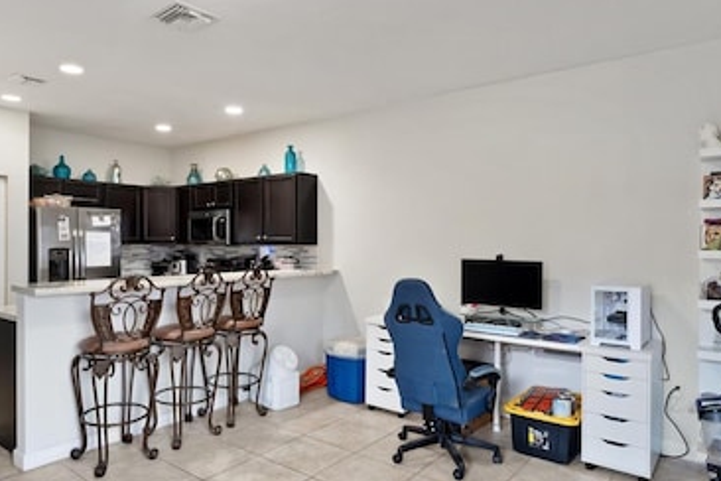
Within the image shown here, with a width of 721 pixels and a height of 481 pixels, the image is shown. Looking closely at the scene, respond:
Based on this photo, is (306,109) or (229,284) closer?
(229,284)

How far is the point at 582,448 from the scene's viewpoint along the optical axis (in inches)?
137

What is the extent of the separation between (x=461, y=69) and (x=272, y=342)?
109 inches

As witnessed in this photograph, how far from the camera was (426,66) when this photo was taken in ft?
12.9

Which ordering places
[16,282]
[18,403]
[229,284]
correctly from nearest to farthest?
[18,403] → [229,284] → [16,282]

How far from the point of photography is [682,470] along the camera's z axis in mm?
3542

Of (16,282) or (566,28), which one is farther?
(16,282)

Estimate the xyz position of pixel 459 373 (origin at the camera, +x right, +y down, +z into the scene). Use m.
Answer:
(0.57, 0.79, 3.28)

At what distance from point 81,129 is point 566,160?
4.96 meters

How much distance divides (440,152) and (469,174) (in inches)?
13.6

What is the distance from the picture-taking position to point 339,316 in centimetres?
540

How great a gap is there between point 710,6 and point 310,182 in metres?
3.47

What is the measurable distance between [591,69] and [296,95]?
7.45 ft

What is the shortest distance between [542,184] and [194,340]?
2806mm

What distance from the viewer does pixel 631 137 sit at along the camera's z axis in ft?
12.6

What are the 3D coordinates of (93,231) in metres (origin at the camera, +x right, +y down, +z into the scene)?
(-2.29, -0.08, 4.39)

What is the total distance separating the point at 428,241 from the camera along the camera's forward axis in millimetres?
4799

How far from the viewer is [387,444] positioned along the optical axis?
12.3 ft

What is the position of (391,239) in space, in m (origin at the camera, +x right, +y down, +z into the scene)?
(0.25, -0.01, 5.05)

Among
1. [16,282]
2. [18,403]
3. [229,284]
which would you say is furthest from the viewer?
[16,282]

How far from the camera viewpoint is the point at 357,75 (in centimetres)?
411

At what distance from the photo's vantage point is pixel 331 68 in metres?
3.91
